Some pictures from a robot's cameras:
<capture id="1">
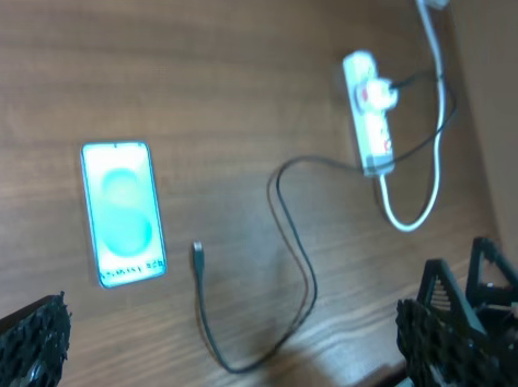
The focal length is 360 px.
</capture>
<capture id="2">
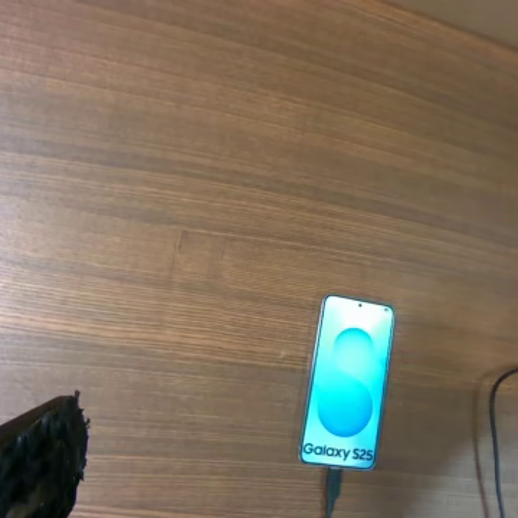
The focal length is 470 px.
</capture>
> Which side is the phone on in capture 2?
Right.
